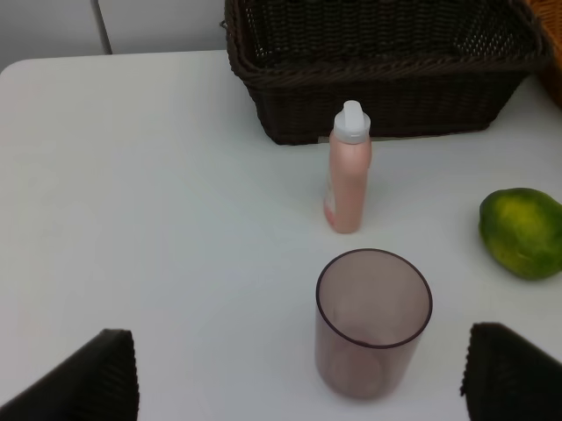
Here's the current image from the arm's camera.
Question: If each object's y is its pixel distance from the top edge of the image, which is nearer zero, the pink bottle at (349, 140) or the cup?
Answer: The pink bottle

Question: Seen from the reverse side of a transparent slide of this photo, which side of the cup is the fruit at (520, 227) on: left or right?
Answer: Left

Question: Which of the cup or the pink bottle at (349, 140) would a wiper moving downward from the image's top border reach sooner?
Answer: The pink bottle

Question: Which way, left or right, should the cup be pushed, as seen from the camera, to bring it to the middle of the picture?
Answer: Left

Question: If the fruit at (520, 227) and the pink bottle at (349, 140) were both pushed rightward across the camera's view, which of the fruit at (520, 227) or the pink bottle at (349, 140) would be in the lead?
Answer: The fruit

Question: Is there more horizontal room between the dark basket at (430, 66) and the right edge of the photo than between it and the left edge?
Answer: No

